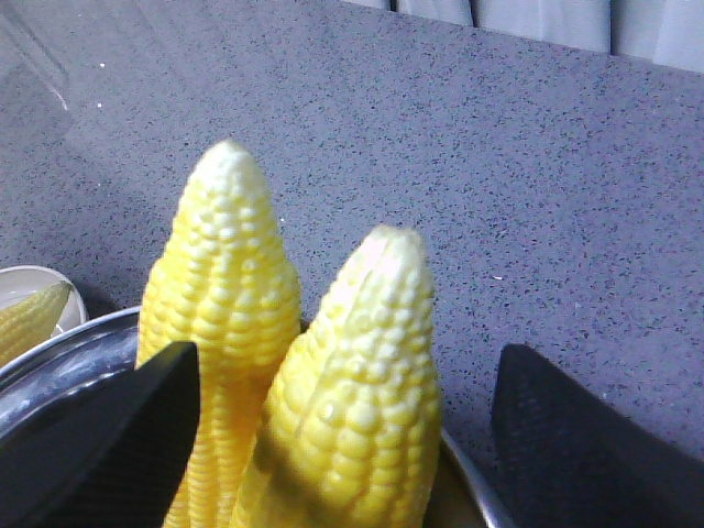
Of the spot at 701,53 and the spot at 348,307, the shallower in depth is the spot at 348,307.
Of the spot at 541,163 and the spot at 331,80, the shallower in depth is the spot at 541,163.
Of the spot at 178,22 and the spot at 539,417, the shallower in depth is the spot at 539,417.
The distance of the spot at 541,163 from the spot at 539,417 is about 286mm.
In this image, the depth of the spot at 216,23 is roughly 604mm.
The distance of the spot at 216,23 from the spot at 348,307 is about 578mm.
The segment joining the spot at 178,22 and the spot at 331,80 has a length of 265mm.
